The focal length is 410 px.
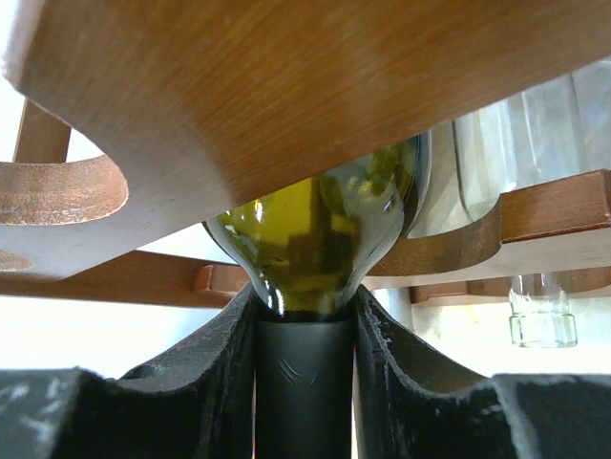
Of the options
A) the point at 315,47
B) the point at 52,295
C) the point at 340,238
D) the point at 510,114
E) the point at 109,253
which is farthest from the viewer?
the point at 510,114

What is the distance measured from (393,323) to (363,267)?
1.7 cm

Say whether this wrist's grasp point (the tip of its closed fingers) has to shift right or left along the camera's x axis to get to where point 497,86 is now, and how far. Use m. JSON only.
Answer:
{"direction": "right", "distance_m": 0.017}

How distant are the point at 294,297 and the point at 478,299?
184 mm

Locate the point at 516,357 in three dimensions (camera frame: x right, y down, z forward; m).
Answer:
(0.127, 0.077, 0.242)

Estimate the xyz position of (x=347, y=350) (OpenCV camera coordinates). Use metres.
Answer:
(0.011, 0.032, 0.109)

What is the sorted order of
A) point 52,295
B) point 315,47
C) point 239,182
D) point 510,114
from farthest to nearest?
point 510,114 → point 52,295 → point 239,182 → point 315,47

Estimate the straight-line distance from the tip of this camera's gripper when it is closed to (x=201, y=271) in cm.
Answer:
11.8

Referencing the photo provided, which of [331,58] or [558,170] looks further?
[558,170]

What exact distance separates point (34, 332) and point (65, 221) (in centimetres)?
46.8

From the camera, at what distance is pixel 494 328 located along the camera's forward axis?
0.836ft

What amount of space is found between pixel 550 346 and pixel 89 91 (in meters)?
0.230

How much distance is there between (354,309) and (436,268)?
5.3cm

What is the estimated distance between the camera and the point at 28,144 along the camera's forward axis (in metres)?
0.211

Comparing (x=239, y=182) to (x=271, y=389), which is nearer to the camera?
(x=239, y=182)

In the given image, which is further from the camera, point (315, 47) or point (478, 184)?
point (478, 184)

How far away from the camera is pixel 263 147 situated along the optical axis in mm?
54

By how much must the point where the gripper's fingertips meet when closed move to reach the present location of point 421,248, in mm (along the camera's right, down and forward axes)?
(44, -14, 12)

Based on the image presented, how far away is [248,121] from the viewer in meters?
0.048

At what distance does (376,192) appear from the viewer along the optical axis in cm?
9.8

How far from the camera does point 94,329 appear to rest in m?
0.508

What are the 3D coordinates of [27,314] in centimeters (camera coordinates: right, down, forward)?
(-30.3, 9.2, 45.6)

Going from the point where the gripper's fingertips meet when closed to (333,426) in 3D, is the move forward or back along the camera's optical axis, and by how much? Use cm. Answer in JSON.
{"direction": "back", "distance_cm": 4.3}

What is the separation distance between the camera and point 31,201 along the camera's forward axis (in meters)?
0.096

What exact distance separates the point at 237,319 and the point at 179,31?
80 mm

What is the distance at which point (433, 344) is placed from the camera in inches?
11.23

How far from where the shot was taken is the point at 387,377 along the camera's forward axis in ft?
0.220
